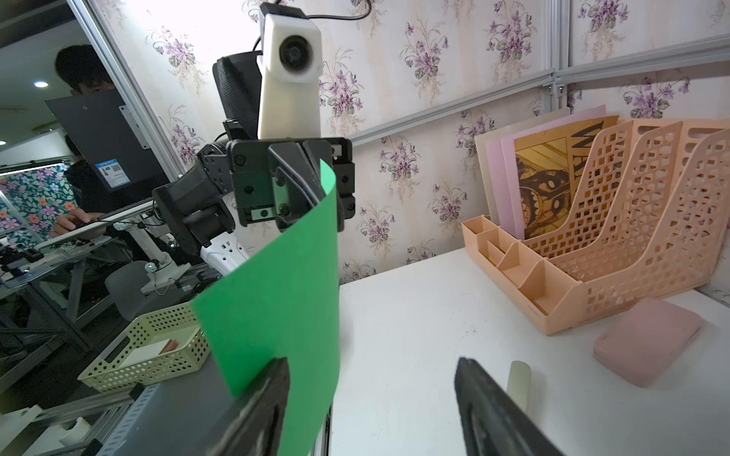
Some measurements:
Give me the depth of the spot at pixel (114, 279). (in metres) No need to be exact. 1.41 m
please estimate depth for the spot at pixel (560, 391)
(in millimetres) 395 mm
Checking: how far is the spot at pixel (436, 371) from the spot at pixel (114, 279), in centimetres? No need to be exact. 179 cm
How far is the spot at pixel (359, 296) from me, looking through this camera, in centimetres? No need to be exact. 73 cm
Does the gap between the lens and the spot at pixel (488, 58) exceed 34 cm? yep
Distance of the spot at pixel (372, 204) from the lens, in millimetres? 786 mm
